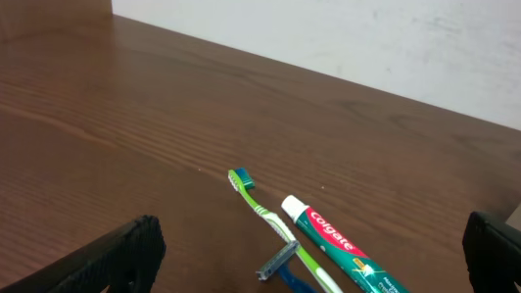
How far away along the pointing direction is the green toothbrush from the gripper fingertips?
about 19.4 centimetres
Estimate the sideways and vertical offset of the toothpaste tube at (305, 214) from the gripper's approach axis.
0.1 centimetres to the left, 13.7 centimetres down
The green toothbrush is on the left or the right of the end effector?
left
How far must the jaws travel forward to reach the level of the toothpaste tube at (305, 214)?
about 15.4 centimetres
